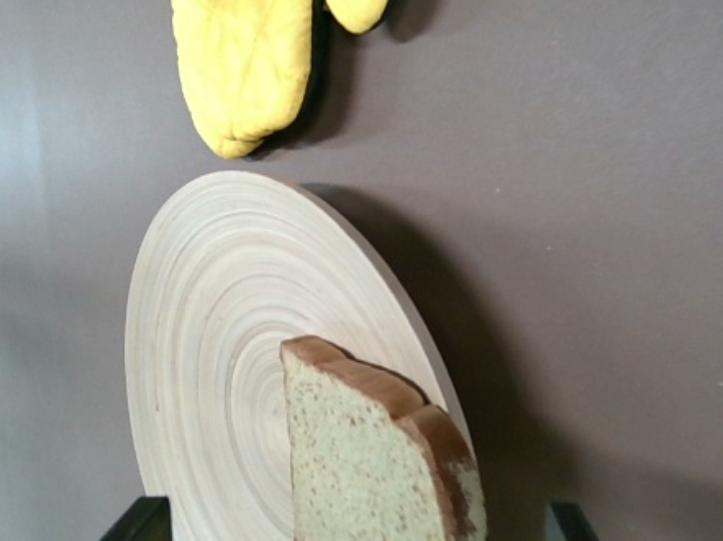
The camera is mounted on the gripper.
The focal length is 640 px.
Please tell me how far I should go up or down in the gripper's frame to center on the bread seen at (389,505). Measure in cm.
down 3.6

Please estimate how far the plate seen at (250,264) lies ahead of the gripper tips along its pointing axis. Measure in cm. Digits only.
18.6

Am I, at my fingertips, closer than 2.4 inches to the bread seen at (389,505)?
nope

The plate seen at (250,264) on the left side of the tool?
yep

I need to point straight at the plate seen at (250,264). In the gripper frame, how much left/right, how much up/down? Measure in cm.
left 7.2, then up 4.8

